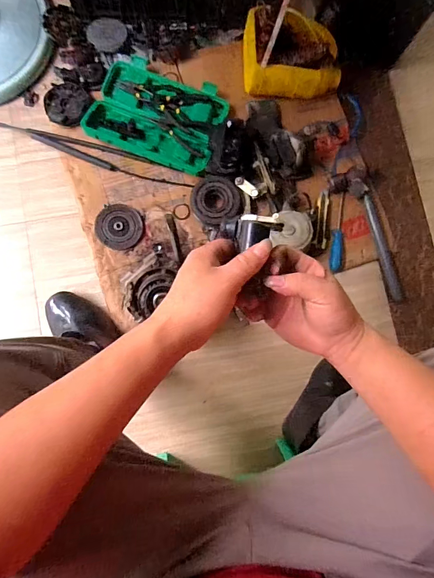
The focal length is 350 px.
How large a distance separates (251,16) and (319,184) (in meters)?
0.424

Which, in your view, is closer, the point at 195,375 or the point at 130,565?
the point at 130,565

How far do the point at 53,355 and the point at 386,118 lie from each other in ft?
3.082

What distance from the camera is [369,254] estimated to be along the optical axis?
837 mm

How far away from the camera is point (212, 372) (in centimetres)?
79.2

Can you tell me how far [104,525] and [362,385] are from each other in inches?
12.06

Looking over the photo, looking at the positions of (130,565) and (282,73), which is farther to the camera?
(282,73)

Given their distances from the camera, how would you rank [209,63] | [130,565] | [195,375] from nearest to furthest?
[130,565] < [195,375] < [209,63]

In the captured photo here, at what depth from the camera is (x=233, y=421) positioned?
0.786 m

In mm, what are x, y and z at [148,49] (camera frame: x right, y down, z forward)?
(-170, -593, 856)

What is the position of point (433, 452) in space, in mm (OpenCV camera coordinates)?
(202, 153, 323)

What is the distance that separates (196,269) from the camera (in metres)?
0.309

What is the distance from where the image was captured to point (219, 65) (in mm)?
859

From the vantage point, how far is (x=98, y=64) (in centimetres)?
83.4

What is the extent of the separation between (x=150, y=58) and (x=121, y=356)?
85.4 cm

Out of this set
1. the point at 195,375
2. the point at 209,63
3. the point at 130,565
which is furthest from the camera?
the point at 209,63

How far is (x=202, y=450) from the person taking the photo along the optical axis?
2.493ft

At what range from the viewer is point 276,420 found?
2.643ft

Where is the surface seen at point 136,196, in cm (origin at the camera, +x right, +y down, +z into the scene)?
(-19.0, -21.9, 81.8)

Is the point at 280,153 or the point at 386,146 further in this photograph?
the point at 386,146

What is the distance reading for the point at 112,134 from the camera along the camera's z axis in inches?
31.71

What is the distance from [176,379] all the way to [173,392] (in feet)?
0.088

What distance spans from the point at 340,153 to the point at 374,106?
0.477ft
